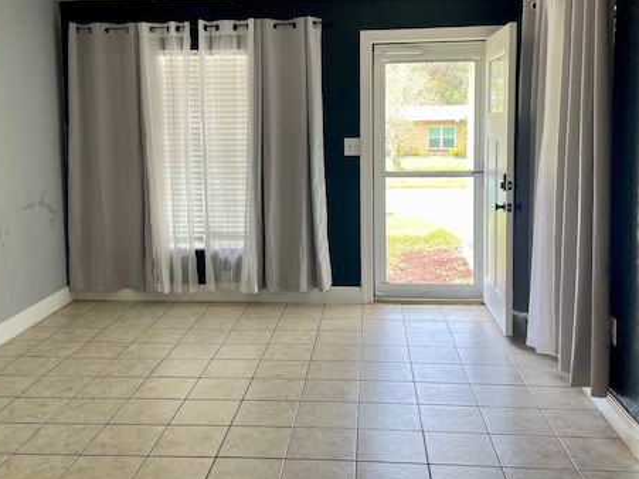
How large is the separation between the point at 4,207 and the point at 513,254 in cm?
324

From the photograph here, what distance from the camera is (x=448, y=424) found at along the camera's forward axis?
2.75m

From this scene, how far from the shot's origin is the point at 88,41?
4.36m

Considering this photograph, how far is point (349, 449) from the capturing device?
255 centimetres

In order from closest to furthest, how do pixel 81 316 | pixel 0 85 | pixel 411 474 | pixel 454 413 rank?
pixel 411 474, pixel 454 413, pixel 0 85, pixel 81 316

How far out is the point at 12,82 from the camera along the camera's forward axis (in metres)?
3.84

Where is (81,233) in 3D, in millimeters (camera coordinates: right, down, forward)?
(-1792, -52, 4582)

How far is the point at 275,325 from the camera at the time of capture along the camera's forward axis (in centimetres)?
416

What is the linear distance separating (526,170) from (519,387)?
1.40m

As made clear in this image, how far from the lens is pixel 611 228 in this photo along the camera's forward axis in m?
2.59

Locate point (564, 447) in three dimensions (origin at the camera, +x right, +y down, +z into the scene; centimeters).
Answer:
(101, 85, 256)

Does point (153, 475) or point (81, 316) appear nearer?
point (153, 475)

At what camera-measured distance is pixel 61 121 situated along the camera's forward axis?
4.51m

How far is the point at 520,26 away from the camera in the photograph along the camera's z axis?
4010 mm

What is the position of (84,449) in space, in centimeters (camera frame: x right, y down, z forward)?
(-98, 87, 259)

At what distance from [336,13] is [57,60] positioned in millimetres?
2083

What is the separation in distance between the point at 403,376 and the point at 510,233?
120 cm

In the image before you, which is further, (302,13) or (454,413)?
(302,13)

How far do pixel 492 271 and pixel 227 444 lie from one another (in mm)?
2350

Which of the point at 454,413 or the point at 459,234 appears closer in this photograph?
the point at 454,413

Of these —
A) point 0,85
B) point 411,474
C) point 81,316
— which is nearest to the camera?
point 411,474

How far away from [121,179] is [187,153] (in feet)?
1.79

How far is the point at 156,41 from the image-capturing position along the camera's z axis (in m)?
4.30
